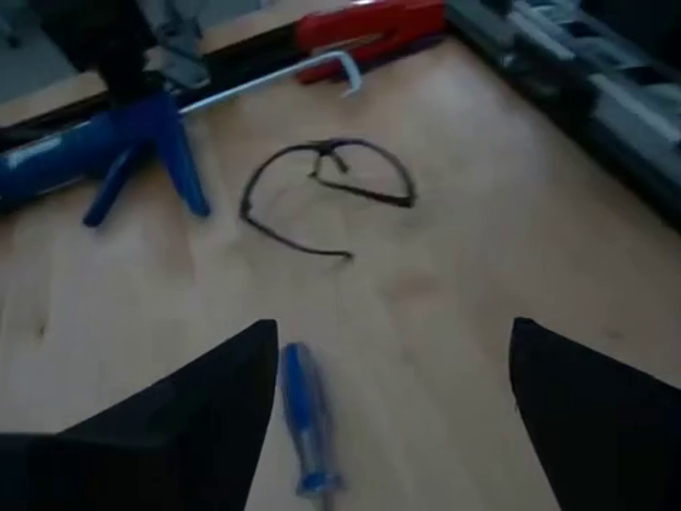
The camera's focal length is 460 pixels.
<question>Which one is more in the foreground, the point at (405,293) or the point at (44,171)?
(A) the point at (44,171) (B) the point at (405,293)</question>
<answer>B</answer>
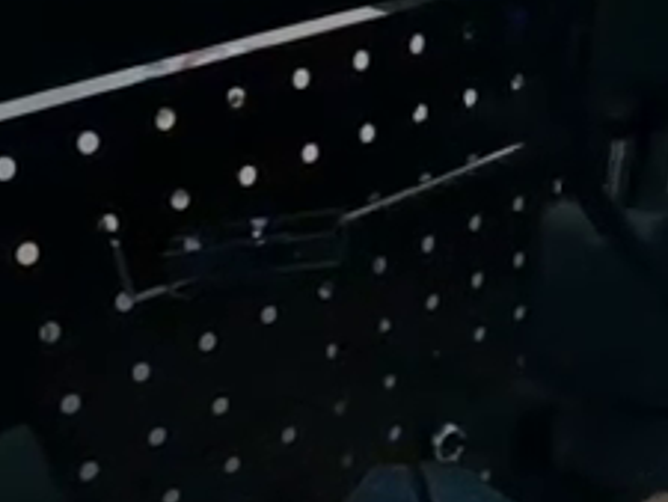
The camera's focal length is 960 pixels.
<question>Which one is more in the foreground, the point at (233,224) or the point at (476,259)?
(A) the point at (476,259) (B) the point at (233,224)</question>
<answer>B</answer>
